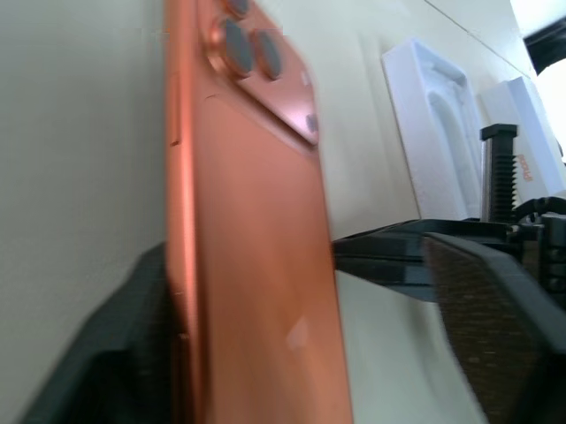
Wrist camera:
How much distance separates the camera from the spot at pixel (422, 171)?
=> 21.3 centimeters.
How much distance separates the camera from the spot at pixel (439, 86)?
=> 26.1 centimeters.
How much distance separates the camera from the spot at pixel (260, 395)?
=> 8.6 centimeters.
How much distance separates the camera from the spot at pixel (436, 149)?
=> 21.5 centimeters.
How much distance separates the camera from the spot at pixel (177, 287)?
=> 7.4 centimeters.
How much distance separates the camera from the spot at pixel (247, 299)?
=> 8.9 centimeters.
